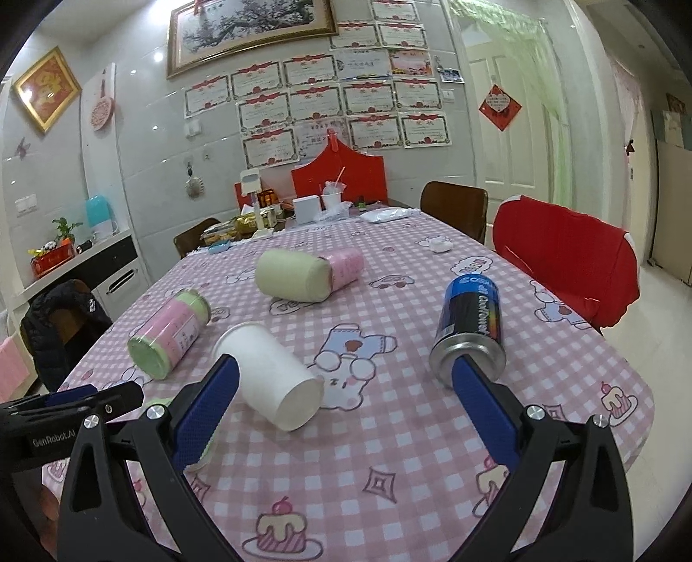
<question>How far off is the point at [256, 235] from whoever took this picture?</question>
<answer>85.4 cm</answer>
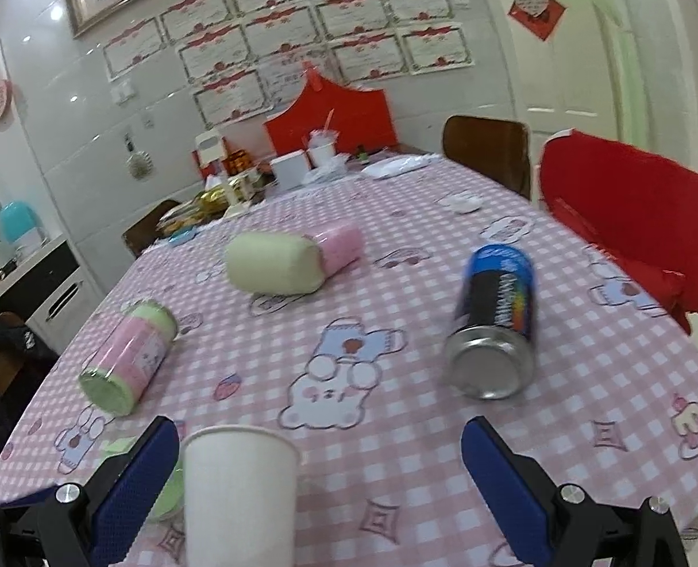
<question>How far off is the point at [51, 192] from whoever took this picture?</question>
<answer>115.9 cm</answer>
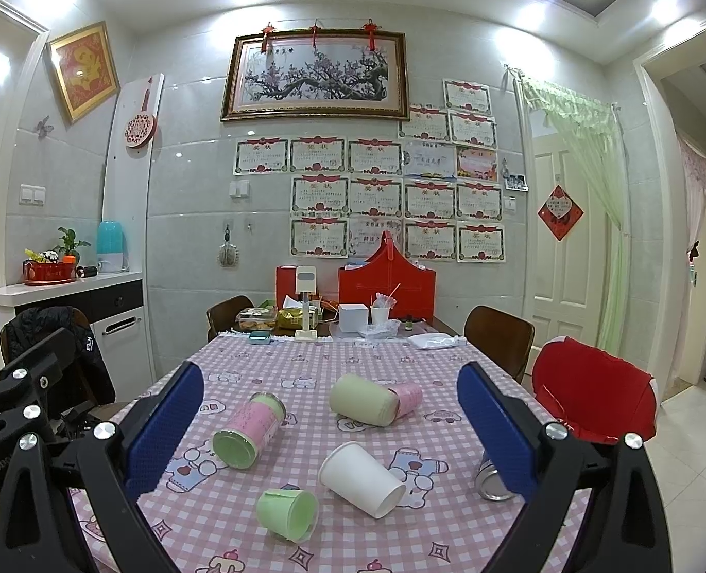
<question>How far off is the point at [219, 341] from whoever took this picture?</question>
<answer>90.4 cm</answer>
